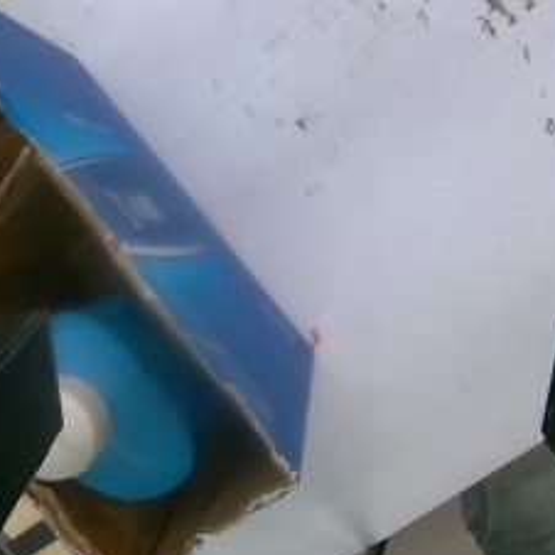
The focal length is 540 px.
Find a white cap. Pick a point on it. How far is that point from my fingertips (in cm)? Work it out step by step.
Where the fingertips would meet: at (291, 330), depth ≈ 11.4 cm
White cap: at (82, 440), depth ≈ 17.2 cm
Forward = object depth - fingertip depth = 17.2 - 11.4 = 5.8 cm
Right of the fingertips ≈ -6.2 cm
Down from the fingertips ≈ 4.0 cm
Distance = √(forward² + right² + down²) = √(5.8² + (-6.2)² + 4.0²) = 9.4 cm
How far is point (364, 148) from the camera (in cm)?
32.4
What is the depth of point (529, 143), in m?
0.31
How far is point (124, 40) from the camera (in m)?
0.33
